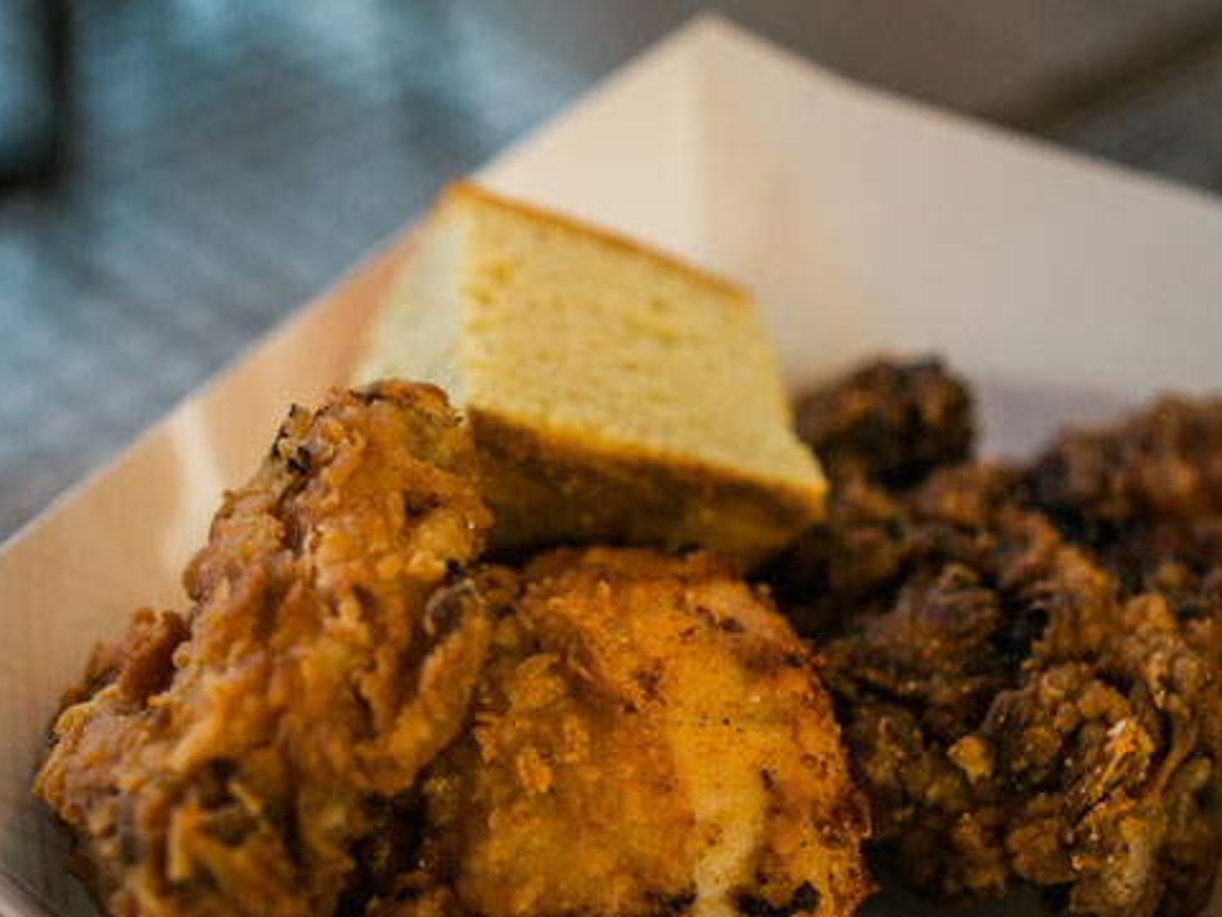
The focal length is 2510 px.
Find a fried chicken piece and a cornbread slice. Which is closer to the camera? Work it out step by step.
Fried chicken piece: at (280, 709), depth ~ 25.9 cm
Cornbread slice: at (598, 382), depth ~ 32.8 cm
Compare the depths: 25.9 < 32.8
Answer: fried chicken piece
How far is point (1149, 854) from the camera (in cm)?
30.2
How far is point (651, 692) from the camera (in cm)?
29.0
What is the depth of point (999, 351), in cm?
41.1
